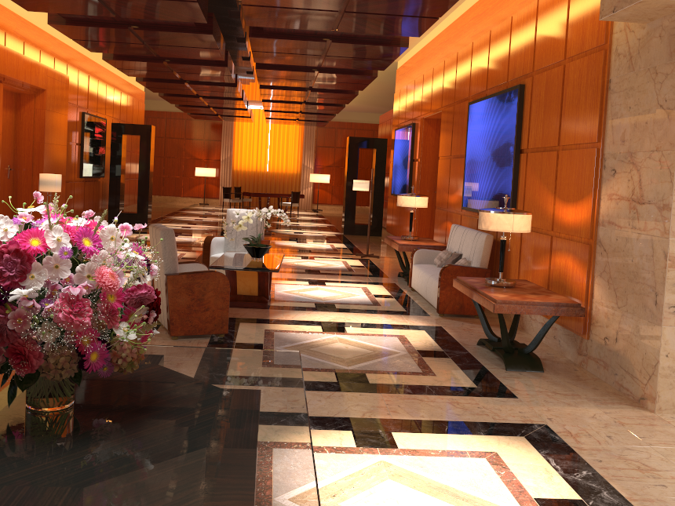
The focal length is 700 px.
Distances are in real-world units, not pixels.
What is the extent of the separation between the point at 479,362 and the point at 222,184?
2370cm

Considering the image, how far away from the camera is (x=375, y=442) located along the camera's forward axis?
4.02m

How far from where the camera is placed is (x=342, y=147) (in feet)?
95.0

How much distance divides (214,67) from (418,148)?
13.1ft

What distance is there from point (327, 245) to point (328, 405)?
34.0 ft

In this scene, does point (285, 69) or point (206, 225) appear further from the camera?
point (206, 225)

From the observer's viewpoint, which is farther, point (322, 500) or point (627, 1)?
point (627, 1)

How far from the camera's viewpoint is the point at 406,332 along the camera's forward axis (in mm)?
6916

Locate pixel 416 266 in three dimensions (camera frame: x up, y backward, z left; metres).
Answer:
(-0.17, -9.21, -1.03)

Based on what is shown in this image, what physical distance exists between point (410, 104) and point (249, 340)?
8755mm

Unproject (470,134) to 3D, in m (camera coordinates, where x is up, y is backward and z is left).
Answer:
(1.58, -9.26, -1.77)

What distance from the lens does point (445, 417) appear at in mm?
4522

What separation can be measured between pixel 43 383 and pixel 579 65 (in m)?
5.42

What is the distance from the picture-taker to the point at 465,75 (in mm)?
9832

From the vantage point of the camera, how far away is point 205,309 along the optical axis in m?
6.08

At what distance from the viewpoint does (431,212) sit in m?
12.9

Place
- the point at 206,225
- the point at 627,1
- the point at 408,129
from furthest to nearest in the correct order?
the point at 206,225 → the point at 408,129 → the point at 627,1

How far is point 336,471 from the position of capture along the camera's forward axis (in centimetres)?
361

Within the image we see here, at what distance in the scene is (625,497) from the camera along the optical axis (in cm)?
354

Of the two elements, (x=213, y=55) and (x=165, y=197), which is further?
(x=165, y=197)

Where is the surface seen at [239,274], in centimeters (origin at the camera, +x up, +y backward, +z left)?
(-23, -753, 106)

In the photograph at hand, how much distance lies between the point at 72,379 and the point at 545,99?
5.86 meters

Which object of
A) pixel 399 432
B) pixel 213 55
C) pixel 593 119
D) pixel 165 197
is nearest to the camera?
pixel 399 432
